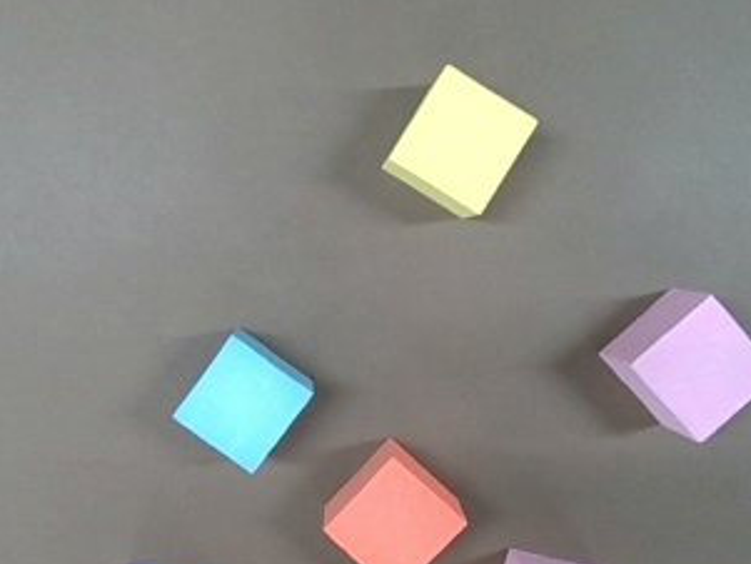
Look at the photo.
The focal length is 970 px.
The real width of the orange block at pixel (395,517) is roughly 6 centimeters.
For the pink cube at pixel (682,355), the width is 8 centimeters.
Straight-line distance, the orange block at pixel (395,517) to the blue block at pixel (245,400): 11 centimeters.
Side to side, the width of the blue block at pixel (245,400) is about 6 centimeters.
